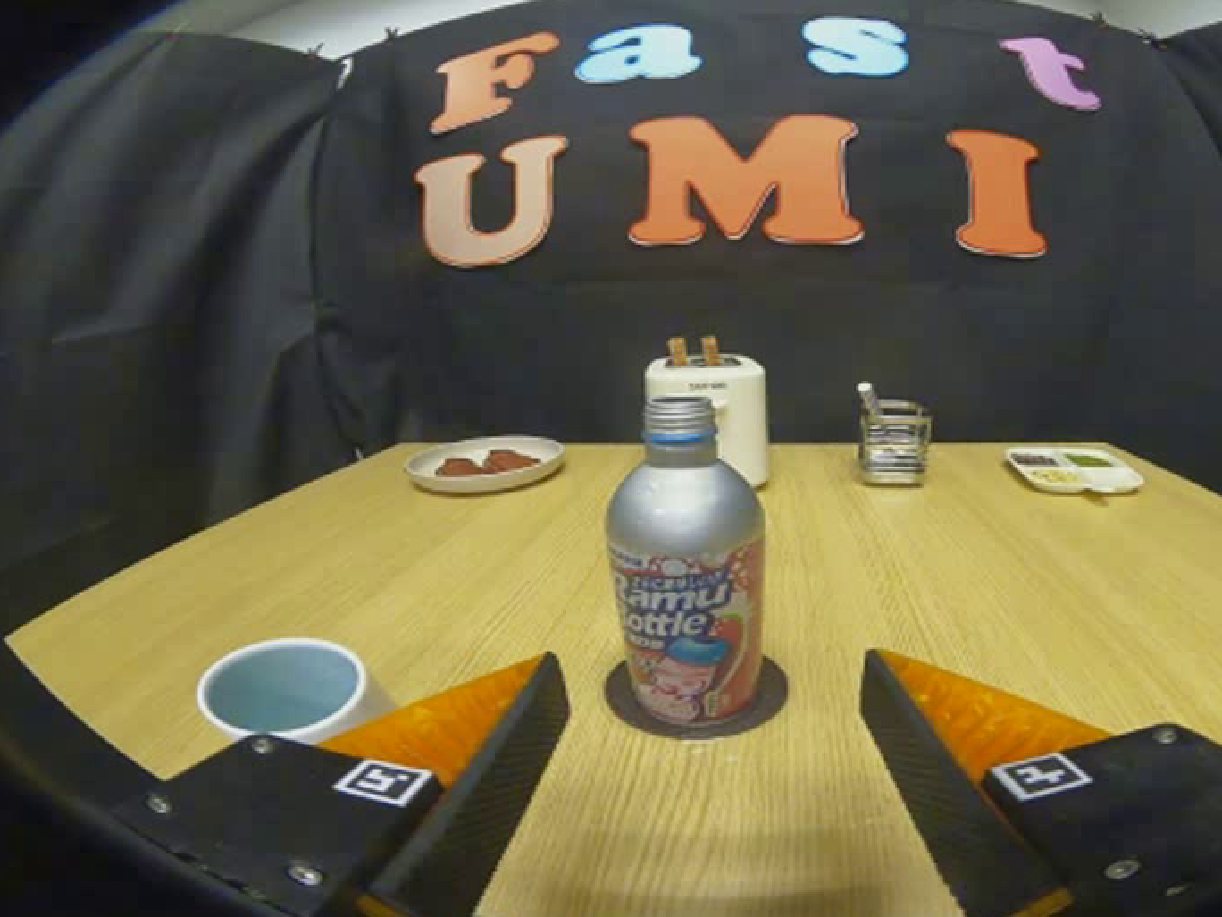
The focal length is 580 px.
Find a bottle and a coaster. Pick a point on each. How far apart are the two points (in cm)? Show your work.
Bottle: pixel (685, 581), depth ≈ 23.7 cm
Coaster: pixel (627, 706), depth ≈ 28.0 cm
Gap across the image ≈ 10.0 cm
Depth gap = 28.0 − 23.7 = 4.3 cm
Total distance = √(gap across the image² + depth gap²) = √(10.0² + 4.3²) = 10.9 cm
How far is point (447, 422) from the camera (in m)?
1.057
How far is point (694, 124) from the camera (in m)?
0.834
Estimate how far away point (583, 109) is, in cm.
85.4
